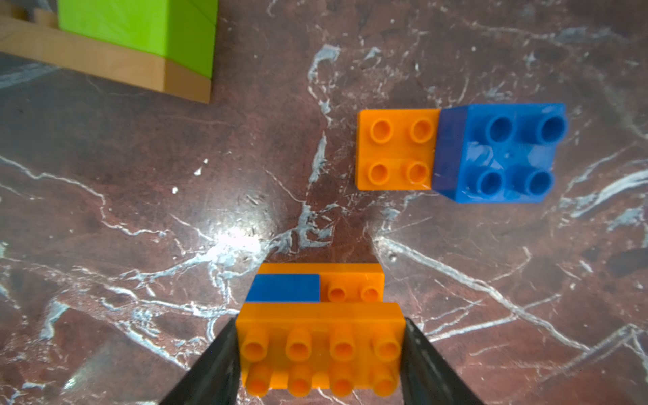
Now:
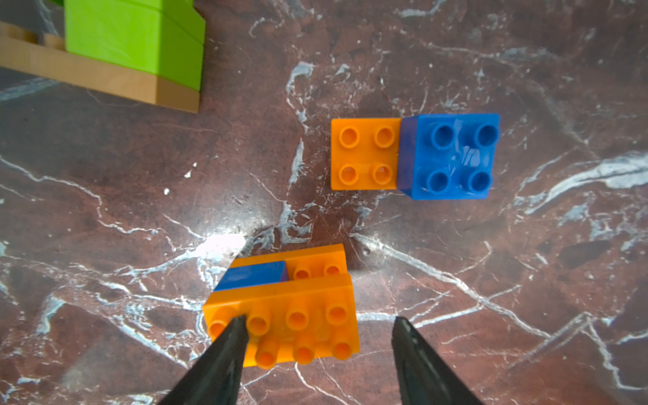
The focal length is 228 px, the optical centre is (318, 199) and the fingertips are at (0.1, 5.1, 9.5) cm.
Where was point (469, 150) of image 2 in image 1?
[526, 147]
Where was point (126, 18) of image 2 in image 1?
out of view
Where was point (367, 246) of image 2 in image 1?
[393, 251]
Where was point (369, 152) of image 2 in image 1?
[403, 147]
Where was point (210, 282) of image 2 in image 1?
[221, 288]
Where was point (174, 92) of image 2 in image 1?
[183, 79]
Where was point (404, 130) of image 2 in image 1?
[443, 122]
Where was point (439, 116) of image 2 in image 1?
[493, 106]
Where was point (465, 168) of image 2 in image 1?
[521, 168]
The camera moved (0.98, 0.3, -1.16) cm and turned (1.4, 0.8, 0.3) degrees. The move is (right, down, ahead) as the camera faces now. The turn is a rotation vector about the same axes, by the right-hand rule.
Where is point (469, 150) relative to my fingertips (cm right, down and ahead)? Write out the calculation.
Match in image 1: (526, 147)
Lens distortion: small
Without the rotation = (526, 147) rotated by (-1.4, -0.8, -0.3) degrees = (519, 152)
Parallax in x = 519 - 469 = 50 px
Pixels from centre = 519 - 318 = 201 px
Depth = (focal length * move right - pixels from centre * move ahead) / parallax = (228 * 0.98 - 201 * (-1.16)) / 50 = (223.44 - (-233.16)) / 50 = 456.6 / 50 = 9.1 cm
Right of the camera ~ 6.1 cm
Down from the camera ~ -1.8 cm
Offset = (right, down, depth) - fingertips = (6.1, -1.8, 9.1) - (0.1, 5.1, 9.5) = (6.0, -6.9, -0.4) cm
Would the fingertips close on that exact spot? no
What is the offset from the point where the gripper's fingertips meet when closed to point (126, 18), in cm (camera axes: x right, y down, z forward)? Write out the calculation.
Match in image 1: out of view, so can't triangulate
Depth by eye ~ 7.7 cm
Right of the camera ~ -6.5 cm
Down from the camera ~ -5.7 cm
Offset = (right, down, depth) - fingertips = (-6.5, -5.7, 7.7) - (0.1, 5.1, 9.5) = (-6.6, -10.8, -1.8) cm
Would the fingertips close on that exact spot? no
